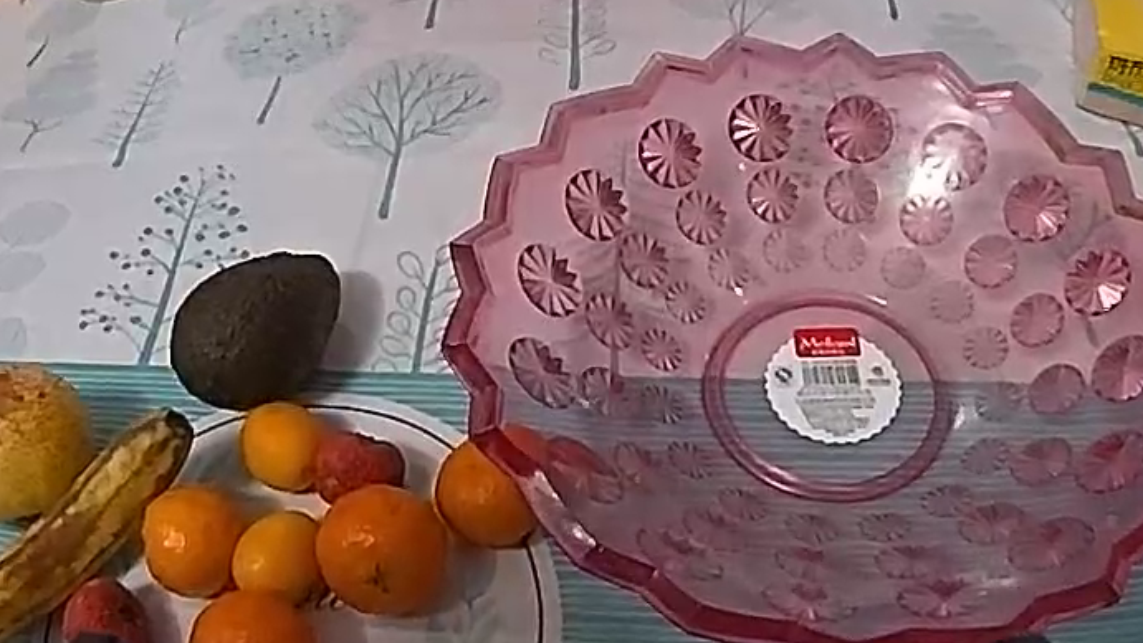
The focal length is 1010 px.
Would the dark avocado at (247, 341) make it through a 0.12 metres-wide passage?
A: No
B: Yes
B
Looking at this photo, what's the depth of the dark avocado at (247, 341)?
A: 0.369 metres
B: 0.118 metres
C: 0.066 metres
D: 0.208 metres
A
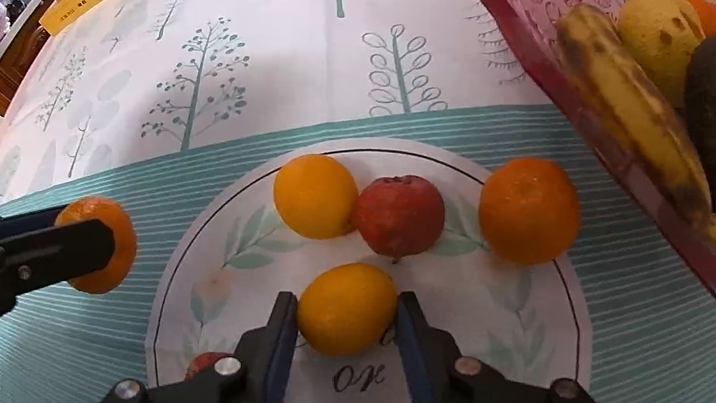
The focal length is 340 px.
Would the red apple at (399, 214) make it through a 0.066 metres-wide passage?
A: No
B: Yes
B
Looking at this photo, what's the depth of the red apple at (399, 214)?
A: 0.237 metres
B: 0.113 metres
C: 0.497 metres
B
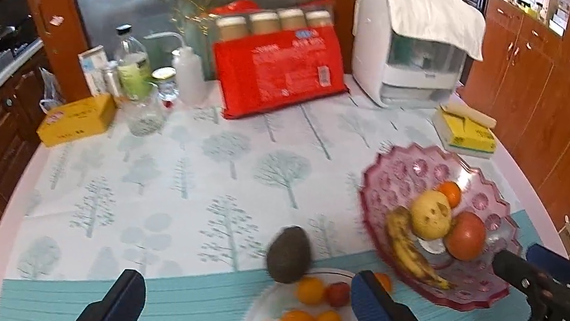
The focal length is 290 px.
Would the avocado at (288, 254) make it through a 0.11 metres-wide passage?
A: No
B: Yes
B
Looking at this photo, what's the depth of the avocado at (288, 254)?
A: 0.319 metres
B: 0.084 metres
C: 0.164 metres
D: 0.043 metres
A
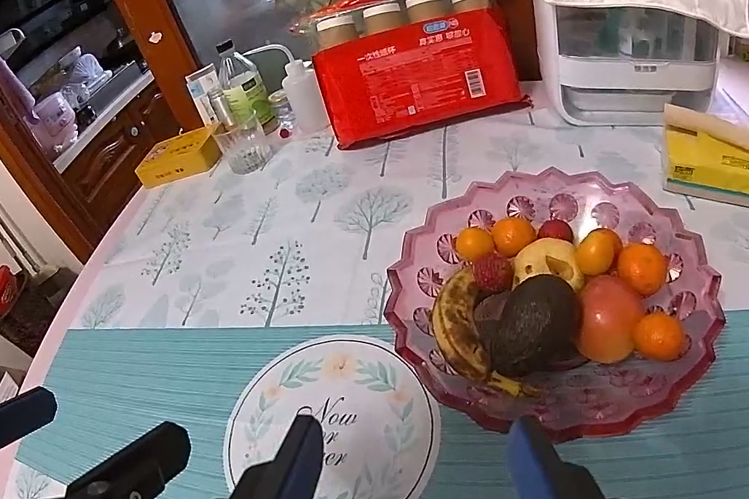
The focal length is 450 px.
Looking at this photo, what's the depth of the avocado at (537, 328)?
A: 0.160 metres
B: 0.302 metres
B
